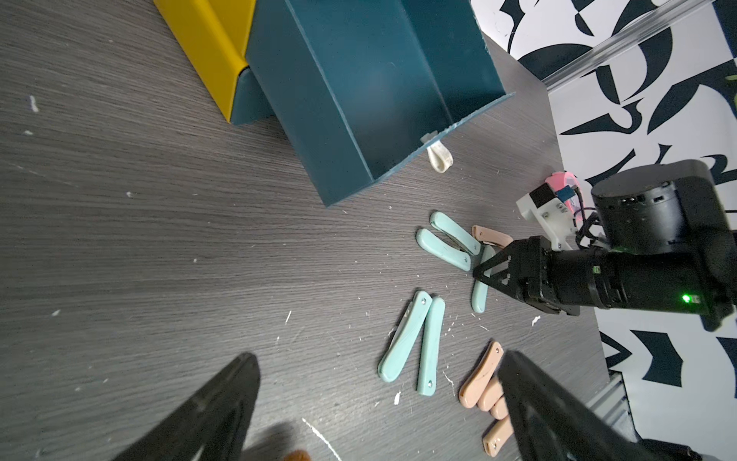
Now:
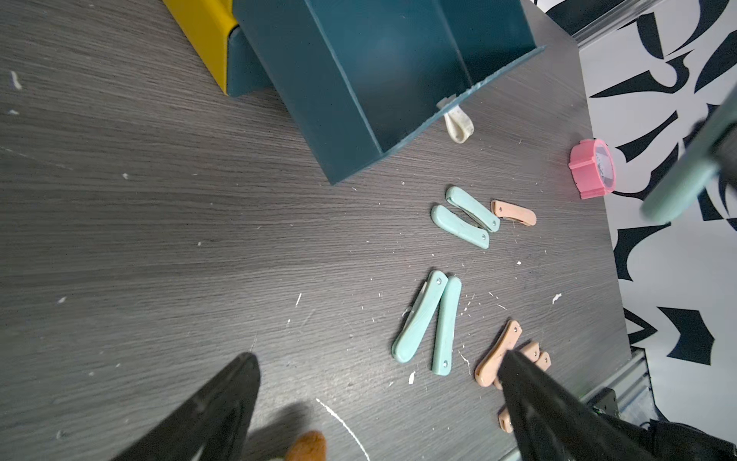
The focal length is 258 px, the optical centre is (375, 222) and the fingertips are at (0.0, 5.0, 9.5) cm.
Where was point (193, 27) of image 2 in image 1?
[204, 63]
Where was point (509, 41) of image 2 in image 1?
[483, 88]
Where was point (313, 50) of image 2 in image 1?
[315, 93]
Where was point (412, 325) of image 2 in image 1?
[398, 344]
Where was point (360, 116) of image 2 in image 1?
[354, 146]
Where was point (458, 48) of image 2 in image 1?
[440, 91]
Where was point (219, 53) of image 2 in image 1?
[227, 88]
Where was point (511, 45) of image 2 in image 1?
[484, 91]
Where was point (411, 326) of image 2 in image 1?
[397, 345]
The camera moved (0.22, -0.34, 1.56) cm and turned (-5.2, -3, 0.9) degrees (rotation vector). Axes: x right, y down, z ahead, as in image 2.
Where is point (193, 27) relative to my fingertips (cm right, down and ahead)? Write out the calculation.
Match in image 1: (204, 63)
Lens distortion: small
Corrected for the turn = (204, 63) rotated by (5.2, 3, -0.9) degrees = (210, 38)
Parallax in x = 210 − 193 = 17 px
Pixels from centre = 210 − 375 = -165 px
Depth = (focal length × move right − pixels from centre × move ahead) / parallax = (258 × 0.22 − (-165) × 1.56) / 17 = (56.76 − (-257.4)) / 17 = 314.16 / 17 = 18.5 cm
Right of the camera ≈ -13.1 cm
Down from the camera ≈ -13.1 cm
Offset = (right, down, depth) − fingertips = (-13.1, -13.1, 18.5) − (0.0, 5.0, 9.5) = (-13.1, -18.1, 9.0) cm
Would closing now pinch that exact spot? no
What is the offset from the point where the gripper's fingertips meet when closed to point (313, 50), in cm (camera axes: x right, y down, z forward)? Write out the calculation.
Match in image 1: (315, 93)
Lens distortion: small
Corrected for the turn = (315, 93) rotated by (5.2, 3, -0.9) degrees = (324, 65)
Parallax in y = 65 − 50 = 15 px
Pixels from centre = 65 − 222 = -157 px
Depth = (focal length × move down − pixels from centre × move ahead) / parallax = (258 × (-0.34) − (-157) × 1.56) / 15 = (-87.72 − (-244.92)) / 15 = 157.2 / 15 = 10.5 cm
Right of the camera ≈ -2.5 cm
Down from the camera ≈ -6.6 cm
Offset = (right, down, depth) − fingertips = (-2.5, -6.6, 10.5) − (0.0, 5.0, 9.5) = (-2.5, -11.6, 1.0) cm
Would closing now pinch that exact spot? no
